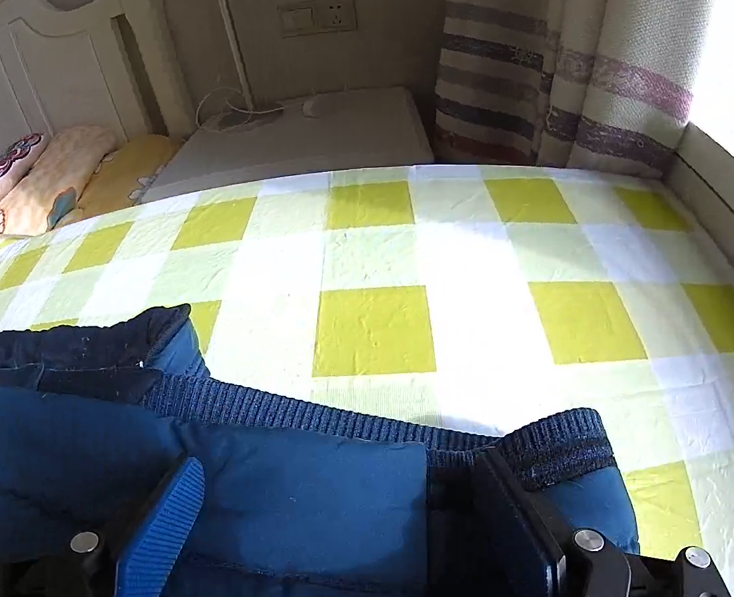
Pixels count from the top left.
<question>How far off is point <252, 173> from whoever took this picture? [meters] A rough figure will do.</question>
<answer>roughly 0.66 m</answer>
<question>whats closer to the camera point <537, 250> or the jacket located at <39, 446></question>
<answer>the jacket located at <39, 446></answer>
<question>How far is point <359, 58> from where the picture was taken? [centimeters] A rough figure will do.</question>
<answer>roughly 86 cm</answer>
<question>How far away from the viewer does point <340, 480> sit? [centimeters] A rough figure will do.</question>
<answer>roughly 11 cm</answer>
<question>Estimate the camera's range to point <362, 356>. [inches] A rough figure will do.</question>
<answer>roughly 7 in</answer>
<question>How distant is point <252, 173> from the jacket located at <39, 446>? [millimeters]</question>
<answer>roughly 616 mm</answer>
